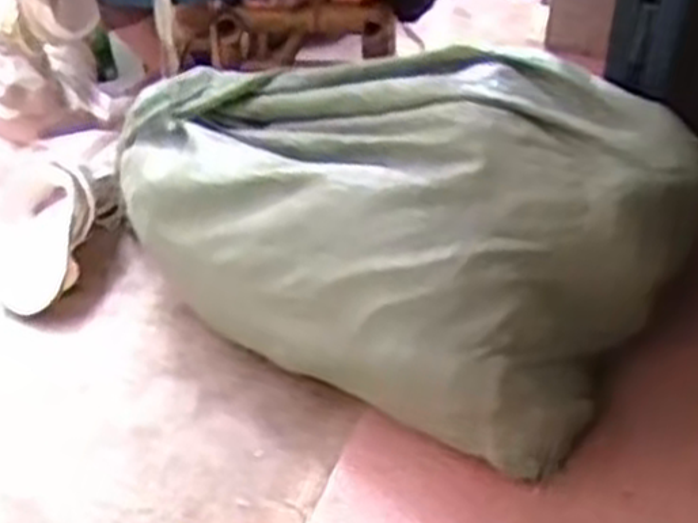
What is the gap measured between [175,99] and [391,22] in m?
0.56

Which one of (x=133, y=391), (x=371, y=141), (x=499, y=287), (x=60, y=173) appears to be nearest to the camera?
(x=499, y=287)

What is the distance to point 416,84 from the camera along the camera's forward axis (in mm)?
1293

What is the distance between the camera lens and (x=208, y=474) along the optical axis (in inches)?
50.43

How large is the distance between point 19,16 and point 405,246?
2.635ft

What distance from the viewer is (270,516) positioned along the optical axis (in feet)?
3.98

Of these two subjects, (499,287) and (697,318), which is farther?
(697,318)

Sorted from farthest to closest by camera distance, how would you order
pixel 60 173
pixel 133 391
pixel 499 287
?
pixel 60 173
pixel 133 391
pixel 499 287

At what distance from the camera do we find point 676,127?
1.28m

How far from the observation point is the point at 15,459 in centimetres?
129.5

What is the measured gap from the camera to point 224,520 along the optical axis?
1.21 m

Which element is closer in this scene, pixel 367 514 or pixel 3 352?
pixel 367 514

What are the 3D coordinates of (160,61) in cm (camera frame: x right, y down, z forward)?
(-32.3, -34.1, 189.5)

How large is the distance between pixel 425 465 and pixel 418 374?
0.430 feet

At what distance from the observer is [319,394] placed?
1.38m

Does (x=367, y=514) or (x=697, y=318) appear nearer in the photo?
(x=367, y=514)

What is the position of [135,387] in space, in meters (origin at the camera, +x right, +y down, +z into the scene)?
(-0.283, 0.169, 1.416)

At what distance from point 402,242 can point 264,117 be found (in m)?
0.32

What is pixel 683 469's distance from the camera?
1.25 meters

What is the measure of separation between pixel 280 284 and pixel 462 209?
237 millimetres

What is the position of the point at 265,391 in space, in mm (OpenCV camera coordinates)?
(-109, 172, 1390)

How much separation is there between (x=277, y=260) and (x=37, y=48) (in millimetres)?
685

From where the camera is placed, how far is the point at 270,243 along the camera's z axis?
1267 mm
